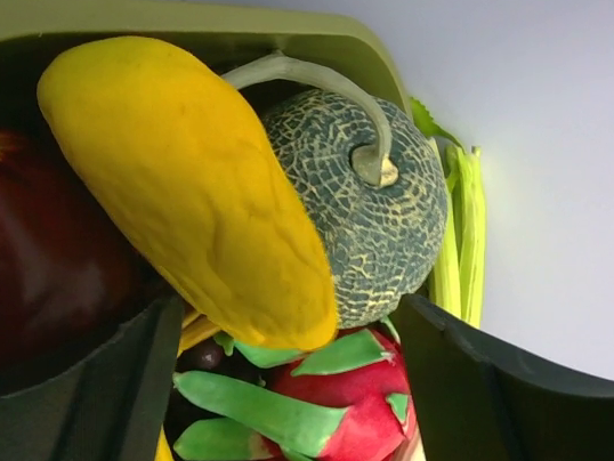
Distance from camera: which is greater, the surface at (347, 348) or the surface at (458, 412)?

The surface at (347, 348)

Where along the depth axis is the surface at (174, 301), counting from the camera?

0.139 metres

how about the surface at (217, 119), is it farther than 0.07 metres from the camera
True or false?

True

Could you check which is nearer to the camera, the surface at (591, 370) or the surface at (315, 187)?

The surface at (315, 187)

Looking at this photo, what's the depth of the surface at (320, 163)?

0.184 metres

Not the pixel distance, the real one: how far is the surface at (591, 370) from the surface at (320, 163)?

0.271 metres

